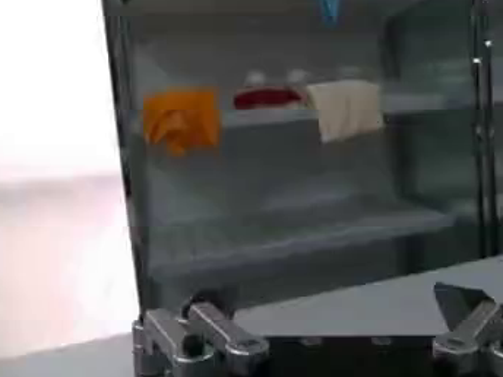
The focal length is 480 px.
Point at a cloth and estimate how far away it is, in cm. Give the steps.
Location: (344, 100)
Endpoints: (342, 80), (351, 137)
Size in the image = √((351 − 342)² + (137 − 80)²) = 58 px
Physical size ≈ 15.6 cm
Distance = focal length × physical size / size in the image = 480 × 15.6 / 58 = 129.1 cm
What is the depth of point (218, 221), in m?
1.559
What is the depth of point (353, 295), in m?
0.748
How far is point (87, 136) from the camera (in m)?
1.662
